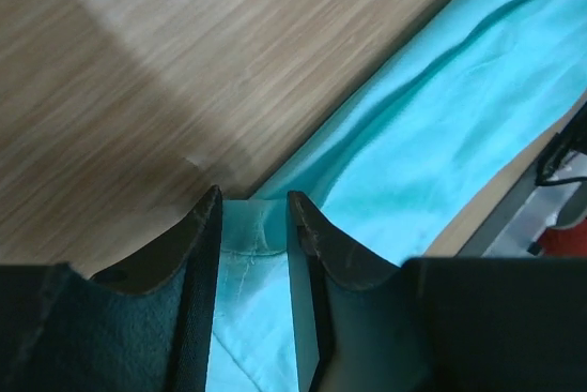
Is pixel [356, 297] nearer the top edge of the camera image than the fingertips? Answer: no
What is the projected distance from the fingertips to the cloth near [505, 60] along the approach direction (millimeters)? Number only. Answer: 106
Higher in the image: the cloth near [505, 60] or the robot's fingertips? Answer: the cloth near [505, 60]
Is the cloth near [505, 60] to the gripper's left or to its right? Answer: right
